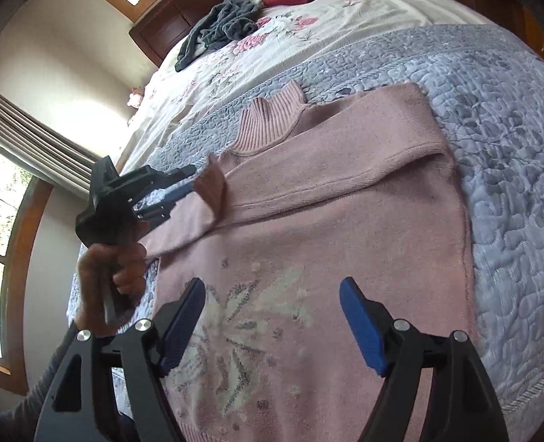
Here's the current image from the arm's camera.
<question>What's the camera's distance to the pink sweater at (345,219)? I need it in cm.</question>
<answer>22.5</answer>
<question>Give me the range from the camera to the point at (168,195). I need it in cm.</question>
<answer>31.8</answer>
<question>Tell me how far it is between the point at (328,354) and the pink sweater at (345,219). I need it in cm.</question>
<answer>13.9</answer>
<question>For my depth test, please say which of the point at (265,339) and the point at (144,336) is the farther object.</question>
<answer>point at (265,339)</answer>
